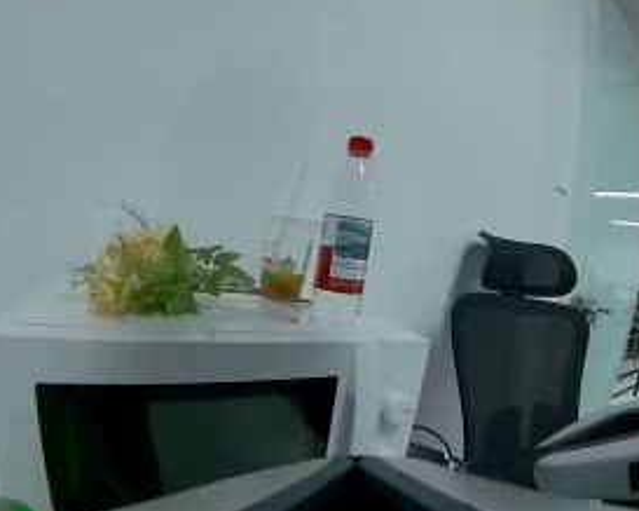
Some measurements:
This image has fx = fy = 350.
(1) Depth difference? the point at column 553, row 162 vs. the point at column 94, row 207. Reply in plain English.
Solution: Relative to the point at column 94, row 207, the point at column 553, row 162 is further back by 54 cm.
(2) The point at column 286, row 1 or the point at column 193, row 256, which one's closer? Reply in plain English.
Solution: The nearer to the camera, of the point at column 193, row 256 and the point at column 286, row 1, is the point at column 193, row 256.
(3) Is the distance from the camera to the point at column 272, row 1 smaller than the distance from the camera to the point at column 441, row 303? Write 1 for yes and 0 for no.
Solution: 1
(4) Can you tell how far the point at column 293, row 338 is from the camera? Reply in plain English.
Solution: The distance from the camera to the point at column 293, row 338 is 33 cm.
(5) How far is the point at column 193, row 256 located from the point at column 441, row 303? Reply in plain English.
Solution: The distance of the point at column 193, row 256 from the point at column 441, row 303 is about 68 cm.
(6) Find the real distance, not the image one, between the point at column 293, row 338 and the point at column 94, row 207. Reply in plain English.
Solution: A string stretched from the point at column 293, row 338 to the point at column 94, row 207 would measure 42 cm.
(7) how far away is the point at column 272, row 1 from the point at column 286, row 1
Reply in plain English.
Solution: The distance from the point at column 286, row 1 to the point at column 272, row 1 is 3 cm.
